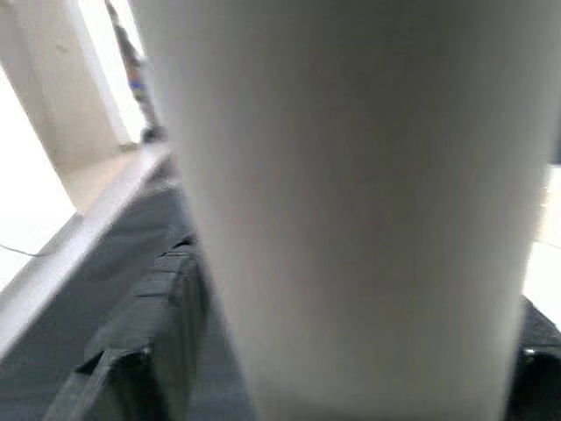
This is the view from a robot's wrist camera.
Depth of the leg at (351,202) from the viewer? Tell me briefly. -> It's 4.3 centimetres away.
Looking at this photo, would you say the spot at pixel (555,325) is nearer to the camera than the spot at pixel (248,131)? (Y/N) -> N
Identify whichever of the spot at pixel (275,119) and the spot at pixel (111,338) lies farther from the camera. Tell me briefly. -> Probably the spot at pixel (111,338).
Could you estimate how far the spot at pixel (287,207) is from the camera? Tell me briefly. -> Looks like 4.4 centimetres.
